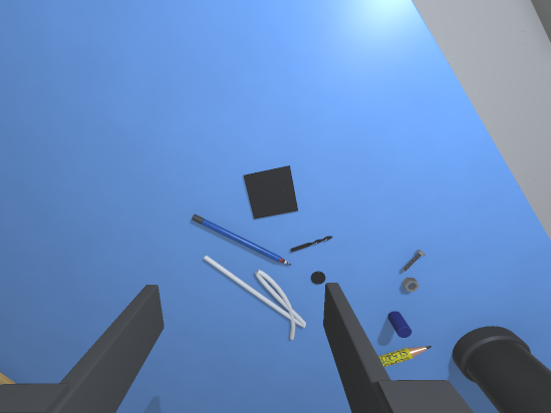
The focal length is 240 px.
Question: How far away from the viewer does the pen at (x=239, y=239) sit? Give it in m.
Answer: 0.308m

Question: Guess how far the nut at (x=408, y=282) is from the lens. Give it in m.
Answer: 0.320m

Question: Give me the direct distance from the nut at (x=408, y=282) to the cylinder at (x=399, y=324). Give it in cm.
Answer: 5.7cm

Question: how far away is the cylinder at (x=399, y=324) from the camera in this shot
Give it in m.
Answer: 0.319m

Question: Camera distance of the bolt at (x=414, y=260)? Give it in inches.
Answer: 12.3in

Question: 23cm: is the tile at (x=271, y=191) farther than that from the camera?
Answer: Yep

